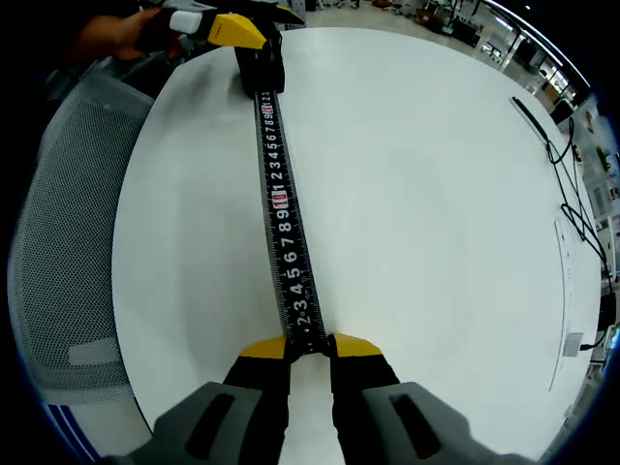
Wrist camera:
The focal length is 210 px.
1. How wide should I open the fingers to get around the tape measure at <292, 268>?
22 mm
